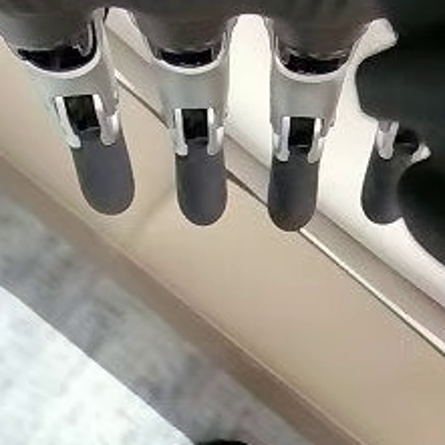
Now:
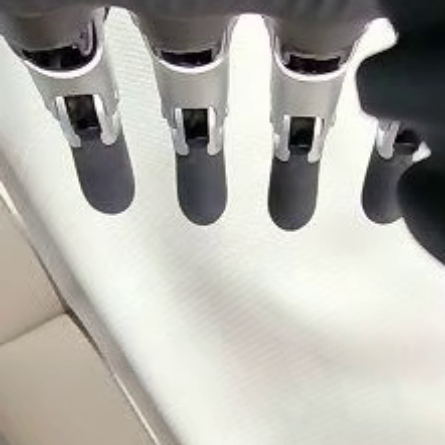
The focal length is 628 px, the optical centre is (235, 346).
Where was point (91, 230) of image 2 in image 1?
hidden
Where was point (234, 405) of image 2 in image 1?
hidden
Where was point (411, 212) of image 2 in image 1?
on the gripper
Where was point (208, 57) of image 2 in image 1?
on the gripper
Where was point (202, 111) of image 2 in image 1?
on the gripper
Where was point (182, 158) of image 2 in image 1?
on the gripper
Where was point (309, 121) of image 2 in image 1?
on the gripper
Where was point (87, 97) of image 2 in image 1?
on the gripper
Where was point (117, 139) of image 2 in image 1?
on the gripper
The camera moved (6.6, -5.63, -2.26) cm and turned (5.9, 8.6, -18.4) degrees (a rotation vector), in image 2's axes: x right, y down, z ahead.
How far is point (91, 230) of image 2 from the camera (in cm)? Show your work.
In image 1: hidden, so can't triangulate
Depth ≈ 38.8 cm
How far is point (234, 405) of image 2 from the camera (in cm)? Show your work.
In image 1: hidden, so can't triangulate
Depth ≈ 36.4 cm
